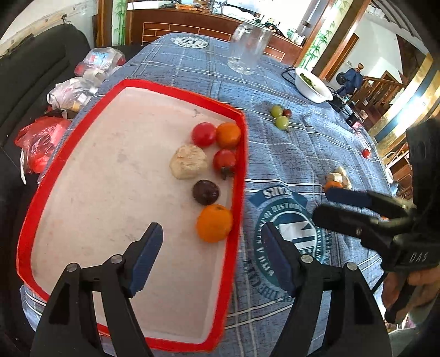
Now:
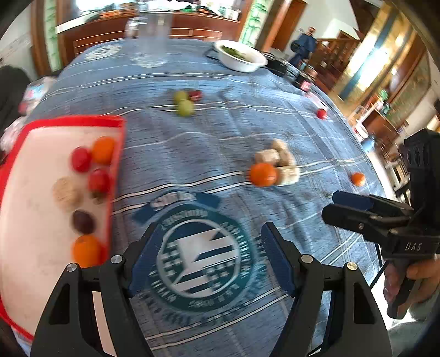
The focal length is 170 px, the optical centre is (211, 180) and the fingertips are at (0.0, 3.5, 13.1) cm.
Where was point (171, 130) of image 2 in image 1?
[274, 137]
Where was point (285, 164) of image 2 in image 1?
[345, 187]
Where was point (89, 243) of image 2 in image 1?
[227, 212]
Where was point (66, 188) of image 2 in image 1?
[197, 156]
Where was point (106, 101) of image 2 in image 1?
[213, 91]
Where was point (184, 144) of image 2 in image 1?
[285, 151]
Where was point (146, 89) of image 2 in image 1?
[248, 94]
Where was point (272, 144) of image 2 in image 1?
[336, 169]
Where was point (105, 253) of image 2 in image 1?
[233, 223]
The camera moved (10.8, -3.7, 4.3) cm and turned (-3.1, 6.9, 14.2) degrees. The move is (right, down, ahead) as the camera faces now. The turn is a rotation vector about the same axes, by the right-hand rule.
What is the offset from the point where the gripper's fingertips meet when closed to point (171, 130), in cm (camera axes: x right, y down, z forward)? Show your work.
Match in image 1: (274, 137)
Lens distortion: too large to triangulate
Estimated depth ≈ 22.1 cm
Right of the camera ≈ -5.5 cm
Down from the camera ≈ -6.9 cm
From the fingertips = (right, down, depth) - fingertips = (-5.5, -6.9, 22.1) - (0.0, 3.5, 13.1) = (-5.5, -10.4, 9.0) cm
Between the fingers? no
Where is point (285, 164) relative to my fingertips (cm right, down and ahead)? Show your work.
Match in image 1: (345, 187)
Lens distortion: too large to triangulate
Estimated depth ≈ 23.4 cm
Right of the camera ≈ 10.9 cm
Down from the camera ≈ -2.3 cm
From the fingertips = (right, down, depth) - fingertips = (10.9, -2.3, 23.4) - (0.0, 3.5, 13.1) = (10.9, -5.8, 10.3) cm
Between the fingers? no
